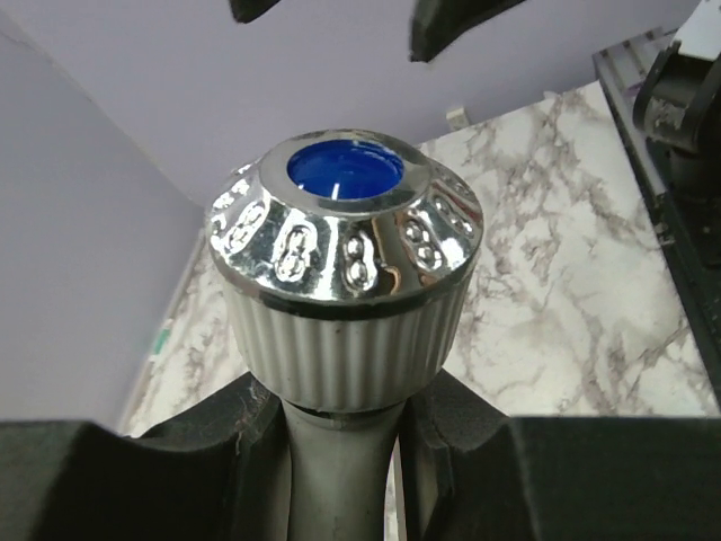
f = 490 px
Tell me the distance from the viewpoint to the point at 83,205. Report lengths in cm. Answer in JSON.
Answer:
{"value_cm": 76.8}
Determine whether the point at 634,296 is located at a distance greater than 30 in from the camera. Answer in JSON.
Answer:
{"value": false}
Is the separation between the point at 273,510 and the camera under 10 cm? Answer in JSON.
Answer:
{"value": true}
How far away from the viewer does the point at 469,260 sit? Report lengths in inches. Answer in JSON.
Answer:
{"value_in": 2.4}
